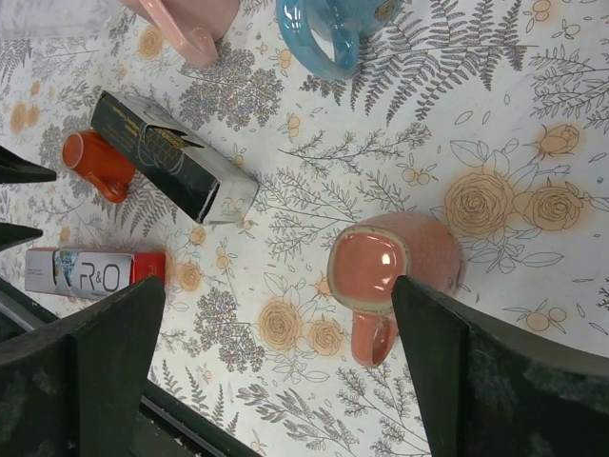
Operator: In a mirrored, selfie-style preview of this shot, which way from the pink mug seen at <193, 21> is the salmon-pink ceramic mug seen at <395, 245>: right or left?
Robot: left
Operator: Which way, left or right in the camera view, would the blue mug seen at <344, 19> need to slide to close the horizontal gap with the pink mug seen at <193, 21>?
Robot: left
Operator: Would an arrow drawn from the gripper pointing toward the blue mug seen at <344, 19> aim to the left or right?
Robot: right
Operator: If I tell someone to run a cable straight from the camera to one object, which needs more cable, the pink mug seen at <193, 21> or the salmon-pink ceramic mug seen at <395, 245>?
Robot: the pink mug
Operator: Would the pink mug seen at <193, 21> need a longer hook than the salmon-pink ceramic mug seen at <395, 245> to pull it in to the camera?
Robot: yes
